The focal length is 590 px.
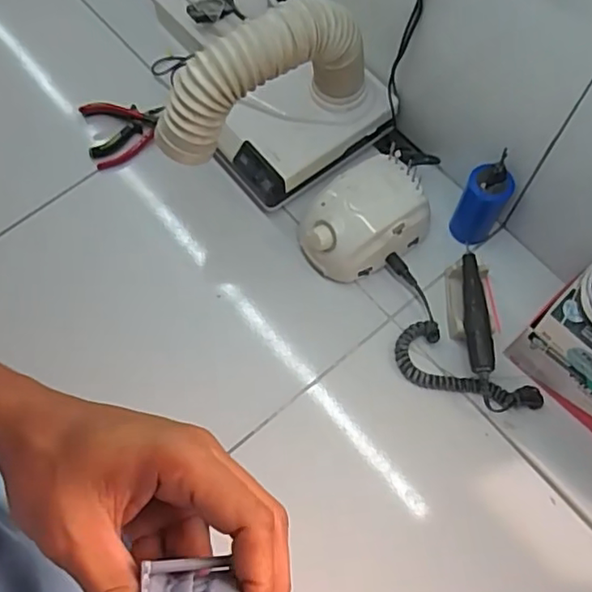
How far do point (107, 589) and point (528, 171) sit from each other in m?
0.592

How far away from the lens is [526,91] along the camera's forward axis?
605 millimetres

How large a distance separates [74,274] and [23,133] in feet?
0.973

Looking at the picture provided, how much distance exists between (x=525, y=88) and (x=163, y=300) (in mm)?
499

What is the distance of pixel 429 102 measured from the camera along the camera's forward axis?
69.7 centimetres

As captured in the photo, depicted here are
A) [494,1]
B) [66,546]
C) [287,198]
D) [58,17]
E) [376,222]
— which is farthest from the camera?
[58,17]

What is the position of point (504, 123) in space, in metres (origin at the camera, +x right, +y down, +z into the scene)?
(0.228, -0.188, 0.650)

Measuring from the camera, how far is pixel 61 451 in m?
0.264

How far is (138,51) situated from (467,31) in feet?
1.525

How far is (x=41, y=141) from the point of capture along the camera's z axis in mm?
934

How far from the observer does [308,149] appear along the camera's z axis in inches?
27.61

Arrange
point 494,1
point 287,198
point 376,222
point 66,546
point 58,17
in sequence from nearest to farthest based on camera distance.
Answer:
point 66,546 < point 494,1 < point 376,222 < point 287,198 < point 58,17

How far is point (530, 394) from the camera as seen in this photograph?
641mm

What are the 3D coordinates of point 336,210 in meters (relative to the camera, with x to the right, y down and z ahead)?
(0.046, -0.095, 0.666)

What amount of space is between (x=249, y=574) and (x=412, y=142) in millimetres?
607

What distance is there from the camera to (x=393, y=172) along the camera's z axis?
26.52 inches

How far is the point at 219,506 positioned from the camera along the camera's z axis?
0.254 meters

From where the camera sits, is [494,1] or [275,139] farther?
[275,139]

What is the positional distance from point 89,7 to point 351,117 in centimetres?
42.9

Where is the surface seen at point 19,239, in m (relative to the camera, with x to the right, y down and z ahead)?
(-0.343, -0.070, 0.742)

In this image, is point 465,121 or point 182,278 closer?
point 465,121

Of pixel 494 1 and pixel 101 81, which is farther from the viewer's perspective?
pixel 101 81

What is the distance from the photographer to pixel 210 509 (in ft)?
0.836
